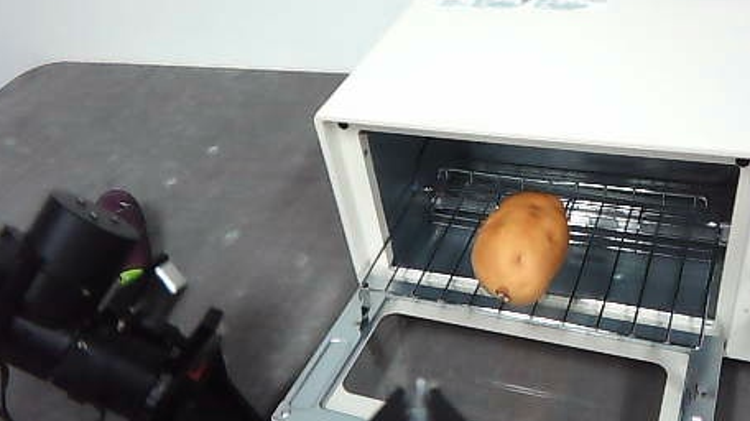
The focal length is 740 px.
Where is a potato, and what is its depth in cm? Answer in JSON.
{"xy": [520, 242], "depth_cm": 50.3}
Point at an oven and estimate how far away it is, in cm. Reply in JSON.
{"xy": [717, 209], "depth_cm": 61.0}
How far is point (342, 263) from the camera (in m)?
0.711
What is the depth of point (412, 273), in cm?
61.8
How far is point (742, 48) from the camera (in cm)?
51.2
